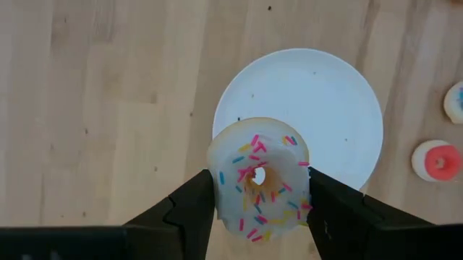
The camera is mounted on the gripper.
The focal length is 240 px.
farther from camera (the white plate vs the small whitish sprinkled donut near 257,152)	The white plate.
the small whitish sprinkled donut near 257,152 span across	35 millimeters.
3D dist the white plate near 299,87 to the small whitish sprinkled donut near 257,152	220 millimeters.
